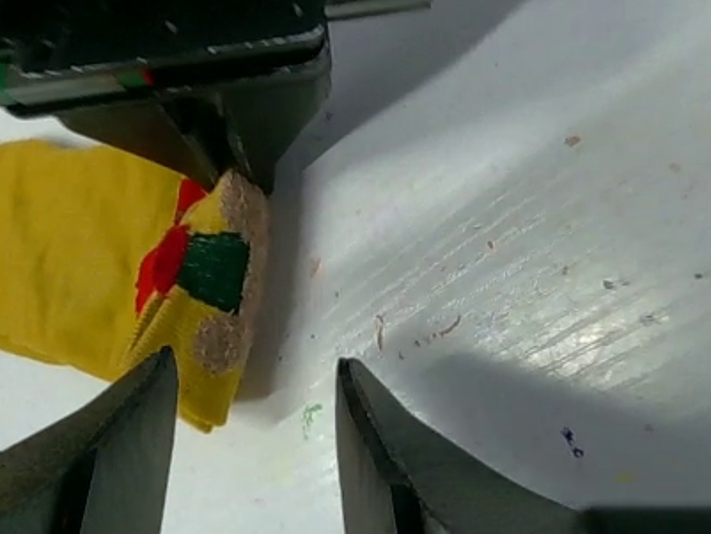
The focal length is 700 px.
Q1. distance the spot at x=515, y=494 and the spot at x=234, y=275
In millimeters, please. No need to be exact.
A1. 110 millimeters

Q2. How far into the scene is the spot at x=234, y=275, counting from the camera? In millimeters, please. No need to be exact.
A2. 175 millimeters

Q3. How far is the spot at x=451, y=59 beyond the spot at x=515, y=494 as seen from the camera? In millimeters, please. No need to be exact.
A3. 95 millimeters

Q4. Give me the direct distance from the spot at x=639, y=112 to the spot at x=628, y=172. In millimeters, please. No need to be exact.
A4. 12 millimeters

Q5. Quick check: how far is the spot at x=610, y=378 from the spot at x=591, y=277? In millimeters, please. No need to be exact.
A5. 21 millimeters

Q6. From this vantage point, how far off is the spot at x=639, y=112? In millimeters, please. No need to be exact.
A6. 149 millimeters

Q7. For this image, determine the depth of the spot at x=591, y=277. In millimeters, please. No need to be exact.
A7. 150 millimeters

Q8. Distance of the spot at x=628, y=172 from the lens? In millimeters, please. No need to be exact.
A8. 148 millimeters

